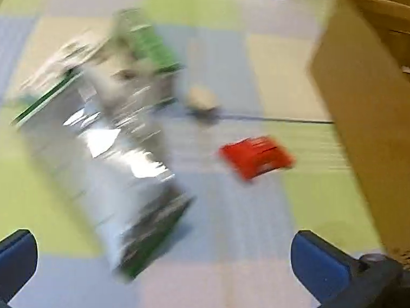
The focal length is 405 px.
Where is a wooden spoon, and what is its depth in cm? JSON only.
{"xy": [200, 100], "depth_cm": 43.7}
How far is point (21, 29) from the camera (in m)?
0.50
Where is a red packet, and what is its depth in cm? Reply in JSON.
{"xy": [256, 158], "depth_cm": 38.3}
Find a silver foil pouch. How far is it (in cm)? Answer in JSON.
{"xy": [114, 160], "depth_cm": 31.1}
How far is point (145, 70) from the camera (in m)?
0.42
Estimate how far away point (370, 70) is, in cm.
38.0
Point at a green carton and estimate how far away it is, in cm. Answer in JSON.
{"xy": [143, 48], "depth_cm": 41.6}
